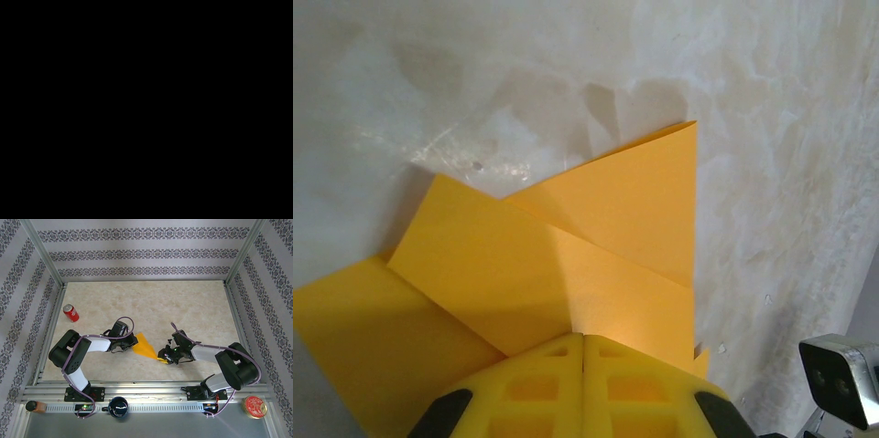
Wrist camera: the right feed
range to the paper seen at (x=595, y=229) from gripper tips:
34 mm
